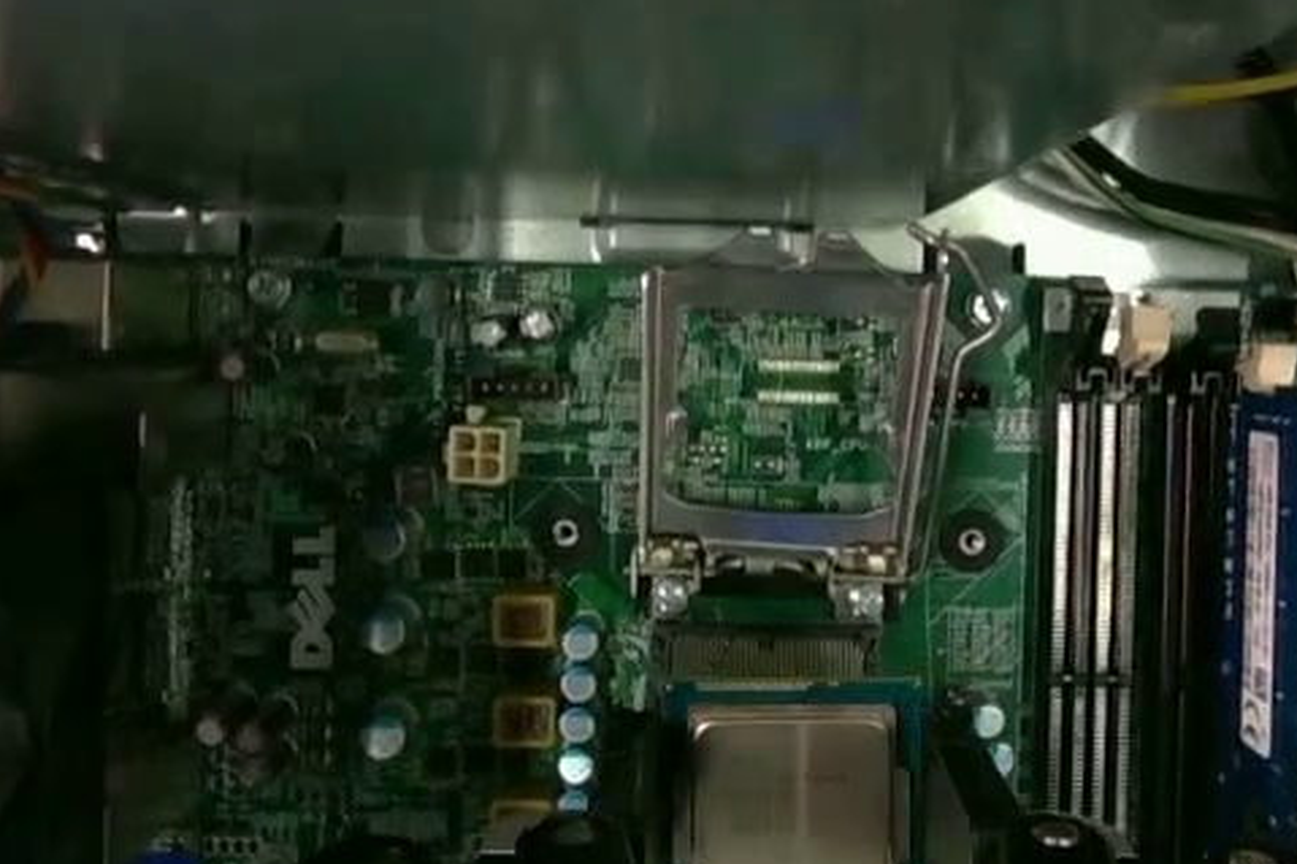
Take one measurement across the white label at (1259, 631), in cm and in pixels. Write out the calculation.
True span ≈ 5.4 cm
Endpoints: (1256, 751), (1264, 434)
Span in the image = sqrt((1264 - 1256)^2 + (751 - 434)^2) = 317 px
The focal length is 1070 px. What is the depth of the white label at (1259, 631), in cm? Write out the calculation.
Depth = focal length * true span / span in the image = 1070 * 5.4 / 317 = 18.2 cm
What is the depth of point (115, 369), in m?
0.17
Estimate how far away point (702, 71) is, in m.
0.09
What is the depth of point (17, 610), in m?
0.14
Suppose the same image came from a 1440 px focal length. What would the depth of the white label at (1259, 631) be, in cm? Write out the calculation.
Depth = focal length * true span / span in the image = 1440 * 5.4 / 317 = 24.5 cm
